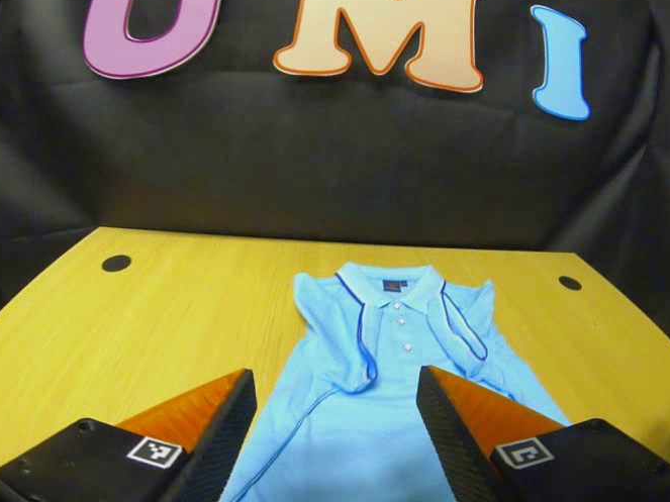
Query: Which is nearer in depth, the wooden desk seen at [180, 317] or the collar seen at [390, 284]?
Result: the wooden desk
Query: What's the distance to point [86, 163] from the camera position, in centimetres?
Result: 43.8 cm
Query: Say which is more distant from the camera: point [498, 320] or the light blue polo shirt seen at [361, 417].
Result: point [498, 320]
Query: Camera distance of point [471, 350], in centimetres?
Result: 31.4 cm
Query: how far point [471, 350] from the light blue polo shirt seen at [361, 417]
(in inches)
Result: 5.7 in
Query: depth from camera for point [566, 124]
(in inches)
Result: 17.9 in
